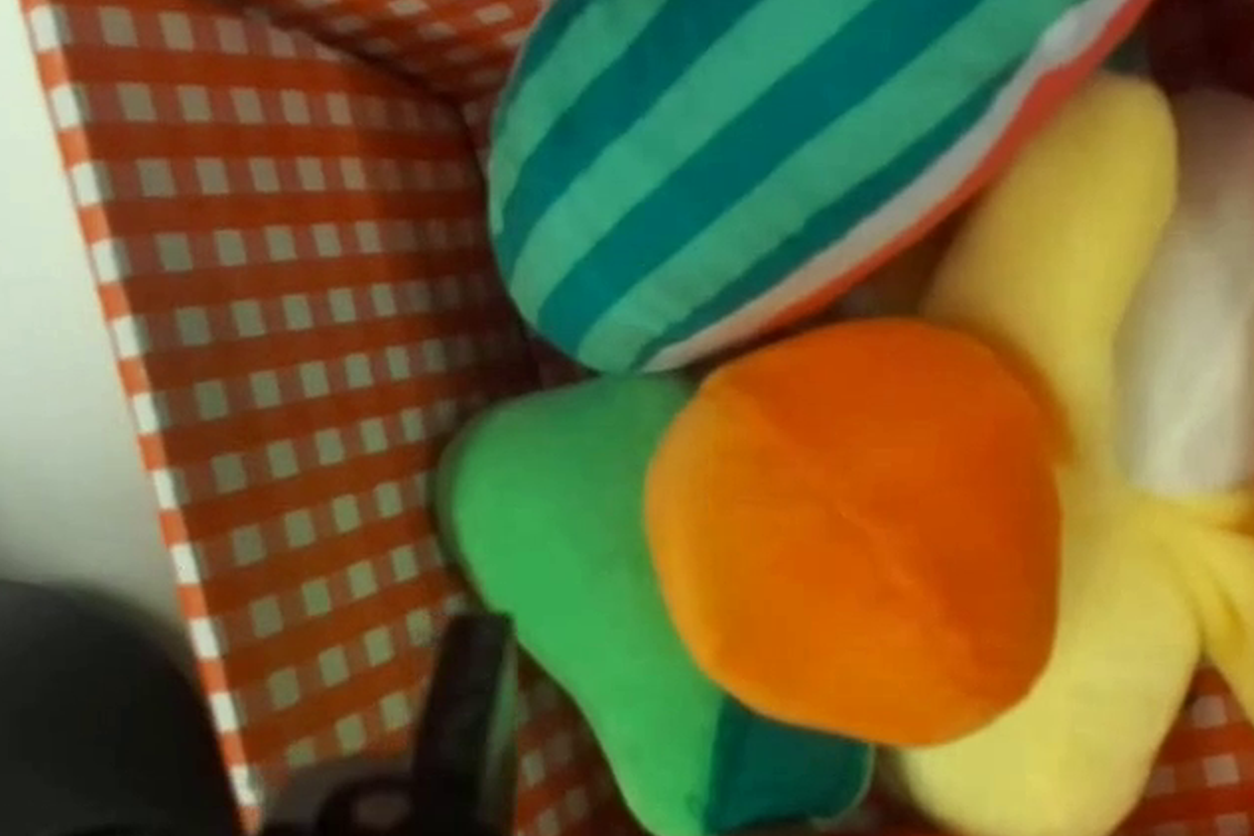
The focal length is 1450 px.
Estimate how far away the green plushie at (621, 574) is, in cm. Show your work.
Physical size ≈ 7.4 cm
Endpoints: (533, 394), (747, 831)
Size in pixels = √((747 − 533)² + (831 − 394)²) = 487 px
Depth = focal length × physical size / size in pixels = 1450 × 7.4 / 487 = 22.0 cm
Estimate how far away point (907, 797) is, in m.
0.229
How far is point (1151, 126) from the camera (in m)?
0.183
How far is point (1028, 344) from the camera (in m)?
0.189
